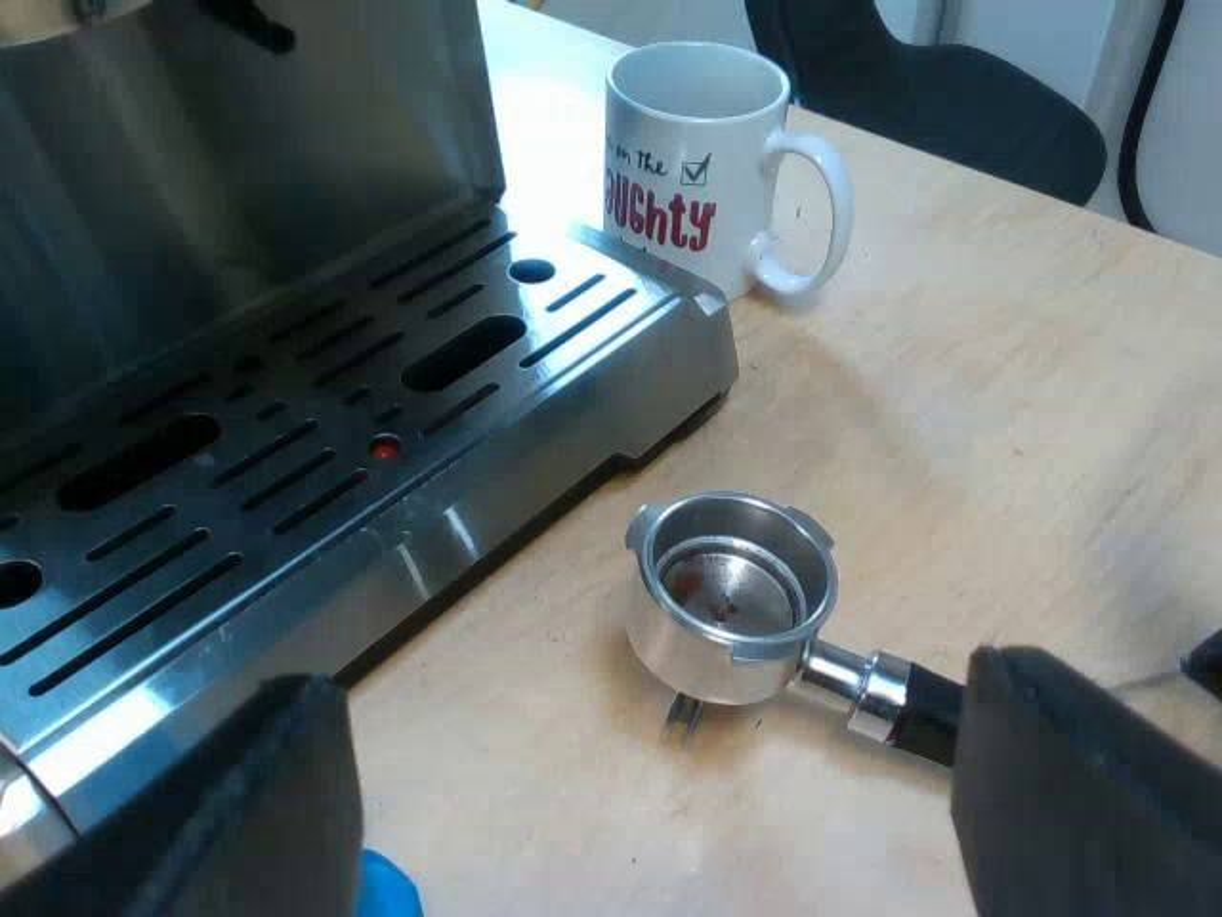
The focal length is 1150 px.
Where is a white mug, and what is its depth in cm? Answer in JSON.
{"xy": [697, 138], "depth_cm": 48.9}
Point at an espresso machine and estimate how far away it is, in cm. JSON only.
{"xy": [302, 383], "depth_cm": 40.7}
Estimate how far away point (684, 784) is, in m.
0.360
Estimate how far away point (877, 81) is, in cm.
119.4
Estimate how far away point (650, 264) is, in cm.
47.5
